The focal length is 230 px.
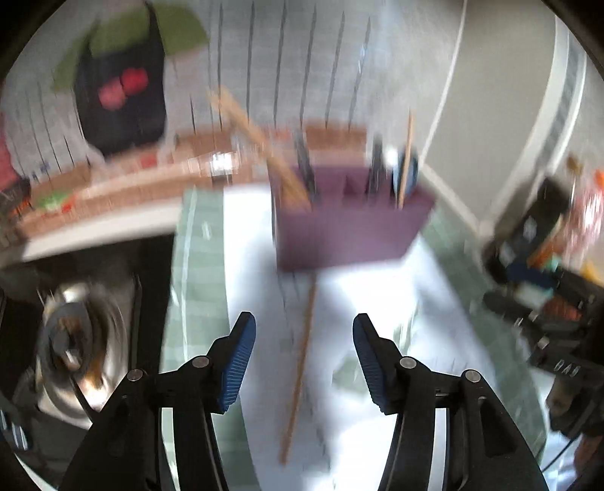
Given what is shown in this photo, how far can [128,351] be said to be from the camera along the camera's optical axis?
0.178 meters

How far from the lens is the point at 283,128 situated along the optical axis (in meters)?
0.314

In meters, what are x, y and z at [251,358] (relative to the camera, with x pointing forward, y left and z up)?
(0.208, 0.050, -0.101)

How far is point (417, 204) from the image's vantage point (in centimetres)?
22.1

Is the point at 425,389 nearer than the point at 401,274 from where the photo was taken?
Yes

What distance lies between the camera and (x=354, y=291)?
269mm

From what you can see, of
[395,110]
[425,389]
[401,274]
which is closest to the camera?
[425,389]

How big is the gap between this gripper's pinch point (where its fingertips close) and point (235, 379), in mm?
61

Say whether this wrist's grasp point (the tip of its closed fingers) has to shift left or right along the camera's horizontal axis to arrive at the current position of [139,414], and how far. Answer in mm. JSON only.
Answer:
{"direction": "left", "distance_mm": 49}

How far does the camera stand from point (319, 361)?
21.4 cm

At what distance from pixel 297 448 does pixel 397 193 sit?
305mm

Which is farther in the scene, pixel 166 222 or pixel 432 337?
pixel 166 222

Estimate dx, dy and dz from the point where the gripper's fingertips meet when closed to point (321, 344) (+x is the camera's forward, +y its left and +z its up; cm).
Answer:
(9.6, -1.9, -5.6)

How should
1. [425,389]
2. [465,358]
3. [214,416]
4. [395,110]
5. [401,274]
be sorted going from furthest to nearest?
[395,110] > [401,274] > [465,358] > [214,416] > [425,389]

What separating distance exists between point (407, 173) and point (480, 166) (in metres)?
0.168

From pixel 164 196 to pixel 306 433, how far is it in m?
0.385

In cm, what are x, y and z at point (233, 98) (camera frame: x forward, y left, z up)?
(25.7, 9.6, 21.6)

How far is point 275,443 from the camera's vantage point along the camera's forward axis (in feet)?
0.505

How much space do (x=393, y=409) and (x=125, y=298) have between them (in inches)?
11.24

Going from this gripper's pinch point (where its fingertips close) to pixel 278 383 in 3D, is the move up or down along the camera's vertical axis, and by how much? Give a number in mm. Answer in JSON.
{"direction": "down", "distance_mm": 87}

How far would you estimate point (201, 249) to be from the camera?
0.274m

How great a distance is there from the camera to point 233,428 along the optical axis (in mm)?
157

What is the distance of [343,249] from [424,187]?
13.2 centimetres

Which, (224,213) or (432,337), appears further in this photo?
(224,213)

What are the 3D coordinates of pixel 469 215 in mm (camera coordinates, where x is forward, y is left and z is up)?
(320, -286, 69)

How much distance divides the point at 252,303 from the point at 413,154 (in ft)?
0.858

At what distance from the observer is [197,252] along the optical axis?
268 mm
